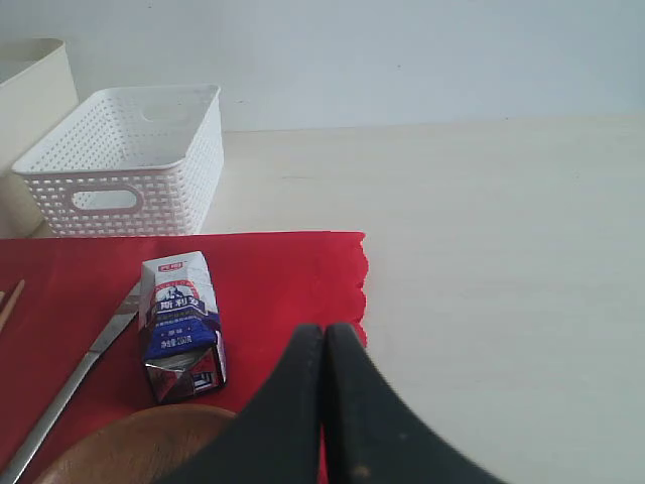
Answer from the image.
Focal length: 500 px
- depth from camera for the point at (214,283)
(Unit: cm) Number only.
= 40.3
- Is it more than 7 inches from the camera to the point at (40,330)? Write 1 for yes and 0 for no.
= 1
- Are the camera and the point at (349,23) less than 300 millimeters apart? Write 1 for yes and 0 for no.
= 0
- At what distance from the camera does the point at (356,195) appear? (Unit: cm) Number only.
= 53.2
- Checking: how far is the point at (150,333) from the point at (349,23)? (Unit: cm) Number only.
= 45.4
